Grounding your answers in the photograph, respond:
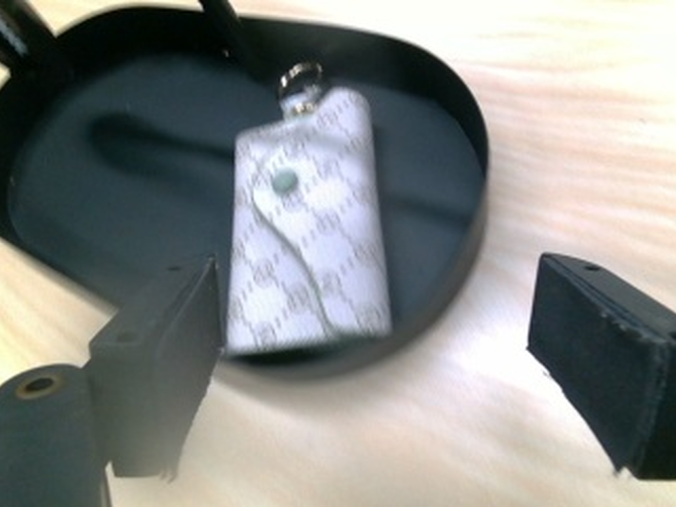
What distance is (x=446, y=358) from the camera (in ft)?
0.537

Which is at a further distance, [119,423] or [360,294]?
[360,294]

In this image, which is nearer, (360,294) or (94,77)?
(360,294)

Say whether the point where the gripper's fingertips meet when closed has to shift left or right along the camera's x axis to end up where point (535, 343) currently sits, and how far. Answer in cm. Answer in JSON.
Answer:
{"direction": "right", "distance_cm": 3.4}

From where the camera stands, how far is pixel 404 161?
0.652 feet

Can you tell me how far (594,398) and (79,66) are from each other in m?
0.332

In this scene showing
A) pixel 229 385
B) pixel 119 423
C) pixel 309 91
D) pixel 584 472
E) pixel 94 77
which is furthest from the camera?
pixel 94 77

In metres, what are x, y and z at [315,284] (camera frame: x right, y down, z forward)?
(-0.008, 0.011, 0.158)

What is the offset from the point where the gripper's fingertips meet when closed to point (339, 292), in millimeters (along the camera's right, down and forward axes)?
(-8, 7, 42)

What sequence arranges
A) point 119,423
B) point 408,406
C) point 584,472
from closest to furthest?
1. point 119,423
2. point 584,472
3. point 408,406

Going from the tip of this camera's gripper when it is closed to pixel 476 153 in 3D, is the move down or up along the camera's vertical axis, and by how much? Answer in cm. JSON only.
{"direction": "up", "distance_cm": 4.8}

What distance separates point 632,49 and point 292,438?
0.692 feet

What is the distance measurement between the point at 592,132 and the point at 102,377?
0.629 ft

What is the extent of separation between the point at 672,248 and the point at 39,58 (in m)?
0.313

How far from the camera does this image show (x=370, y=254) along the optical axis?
16.2 centimetres

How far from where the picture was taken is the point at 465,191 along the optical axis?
0.185 meters

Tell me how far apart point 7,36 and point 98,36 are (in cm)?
5.7

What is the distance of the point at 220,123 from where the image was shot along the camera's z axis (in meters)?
0.244

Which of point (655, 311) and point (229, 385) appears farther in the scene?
point (229, 385)

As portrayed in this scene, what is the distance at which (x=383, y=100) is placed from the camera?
0.216 meters

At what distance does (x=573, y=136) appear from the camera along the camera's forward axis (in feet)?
0.607

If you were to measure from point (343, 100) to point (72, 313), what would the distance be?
16.4 centimetres

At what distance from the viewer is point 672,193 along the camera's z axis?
0.541 feet

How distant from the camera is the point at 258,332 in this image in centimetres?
16.5

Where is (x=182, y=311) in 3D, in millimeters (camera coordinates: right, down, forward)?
(-26, 10, 78)

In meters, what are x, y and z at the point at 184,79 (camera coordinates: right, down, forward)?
(-0.090, -0.103, 0.269)

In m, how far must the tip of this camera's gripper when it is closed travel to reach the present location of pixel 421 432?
0.073
